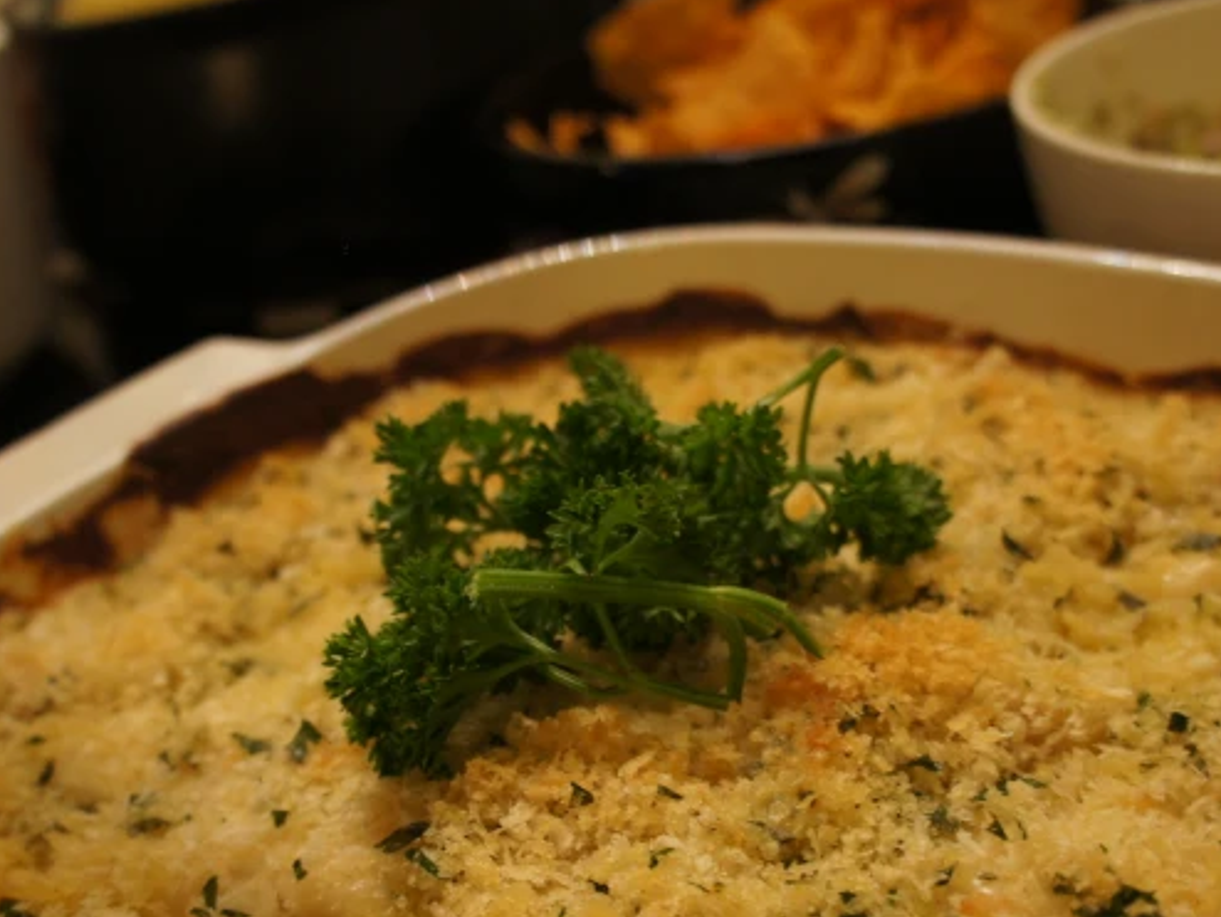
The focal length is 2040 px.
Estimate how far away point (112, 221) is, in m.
0.446
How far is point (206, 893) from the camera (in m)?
0.283
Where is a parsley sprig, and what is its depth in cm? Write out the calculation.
Location: (599, 549)
Endpoints: (332, 638), (935, 475)
Apparent size = sqrt((935 - 332)**2 + (638 - 475)**2) = 625 px
Real size ~ 9.0 cm
Distance = focal length * real size / apparent size = 2040 * 9.0 / 625 = 29.4 cm
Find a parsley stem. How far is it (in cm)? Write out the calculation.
Location: (643, 596)
Endpoints: (473, 577), (809, 629)
Apparent size = sqrt((809 - 473)**2 + (629 - 577)**2) = 340 px
Real size ~ 4.7 cm
Distance = focal length * real size / apparent size = 2040 * 4.7 / 340 = 28.2 cm
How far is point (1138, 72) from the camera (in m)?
0.417
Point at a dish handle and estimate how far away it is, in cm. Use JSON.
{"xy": [65, 453], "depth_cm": 35.9}
